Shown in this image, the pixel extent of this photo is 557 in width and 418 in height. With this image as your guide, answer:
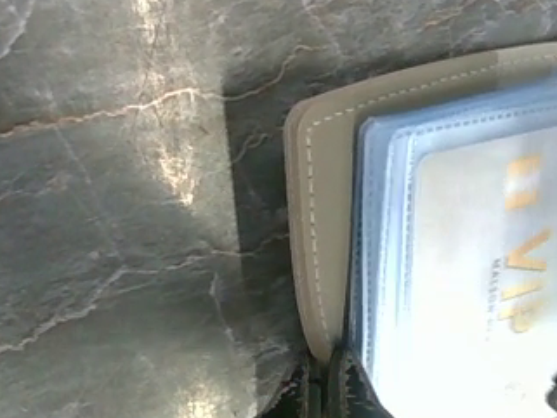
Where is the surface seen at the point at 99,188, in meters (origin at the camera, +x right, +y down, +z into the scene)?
(-0.031, -0.003, 0.122)

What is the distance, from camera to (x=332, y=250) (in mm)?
133

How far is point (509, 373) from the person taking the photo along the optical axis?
16.0 cm

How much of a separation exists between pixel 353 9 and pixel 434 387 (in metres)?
0.083

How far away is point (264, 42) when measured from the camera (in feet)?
0.415

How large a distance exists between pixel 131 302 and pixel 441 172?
6.5 centimetres

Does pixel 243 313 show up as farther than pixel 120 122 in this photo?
Yes

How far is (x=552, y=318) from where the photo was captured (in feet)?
0.522

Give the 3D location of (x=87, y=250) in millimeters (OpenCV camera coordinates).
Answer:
(-34, 8, 125)

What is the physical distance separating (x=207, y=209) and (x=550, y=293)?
0.084 m

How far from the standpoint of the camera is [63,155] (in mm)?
118

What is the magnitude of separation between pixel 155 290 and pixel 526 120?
0.081m

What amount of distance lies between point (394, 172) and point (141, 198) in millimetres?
46

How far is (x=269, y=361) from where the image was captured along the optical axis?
15.3cm

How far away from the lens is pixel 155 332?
0.448ft

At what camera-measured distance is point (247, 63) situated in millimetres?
126

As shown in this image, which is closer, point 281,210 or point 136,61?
point 136,61

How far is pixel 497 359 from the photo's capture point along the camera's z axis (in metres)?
0.156

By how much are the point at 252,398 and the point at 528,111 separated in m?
0.086

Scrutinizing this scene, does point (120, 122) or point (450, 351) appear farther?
point (450, 351)

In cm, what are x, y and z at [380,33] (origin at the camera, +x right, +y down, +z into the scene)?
(2.0, -3.4, 13.6)
